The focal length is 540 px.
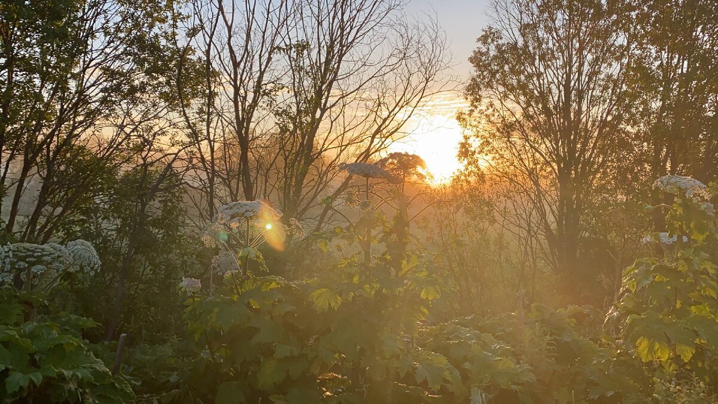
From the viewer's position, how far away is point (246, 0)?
36.2 feet

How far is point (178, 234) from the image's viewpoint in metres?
8.27

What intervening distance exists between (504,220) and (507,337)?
326 inches

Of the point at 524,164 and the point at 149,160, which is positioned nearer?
the point at 149,160

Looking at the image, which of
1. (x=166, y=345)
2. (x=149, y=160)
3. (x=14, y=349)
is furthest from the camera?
(x=149, y=160)

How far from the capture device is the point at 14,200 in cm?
980

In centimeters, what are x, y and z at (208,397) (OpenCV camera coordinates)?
(-124, 161, 442)

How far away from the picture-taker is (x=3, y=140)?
9.02 meters

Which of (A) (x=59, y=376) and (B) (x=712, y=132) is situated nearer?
(A) (x=59, y=376)

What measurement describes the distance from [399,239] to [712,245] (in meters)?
5.62

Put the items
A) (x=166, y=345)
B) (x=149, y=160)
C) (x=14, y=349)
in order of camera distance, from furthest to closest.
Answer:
1. (x=149, y=160)
2. (x=166, y=345)
3. (x=14, y=349)

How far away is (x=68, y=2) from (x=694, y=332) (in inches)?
371

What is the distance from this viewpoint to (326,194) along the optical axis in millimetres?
13742

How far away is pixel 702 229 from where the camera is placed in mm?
4730

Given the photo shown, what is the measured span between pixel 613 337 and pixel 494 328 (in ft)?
4.44

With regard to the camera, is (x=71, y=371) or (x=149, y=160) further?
(x=149, y=160)

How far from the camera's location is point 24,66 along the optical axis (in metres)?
8.78

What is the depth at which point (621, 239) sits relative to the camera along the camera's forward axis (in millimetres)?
12281

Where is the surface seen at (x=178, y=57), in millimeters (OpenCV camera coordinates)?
(-3518, -2803, 10438)

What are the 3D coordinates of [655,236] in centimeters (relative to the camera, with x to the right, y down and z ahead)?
(295, 35, 534)

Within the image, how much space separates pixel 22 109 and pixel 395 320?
7913mm

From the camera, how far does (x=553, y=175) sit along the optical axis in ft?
44.8

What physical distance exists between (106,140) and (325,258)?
4.80 metres
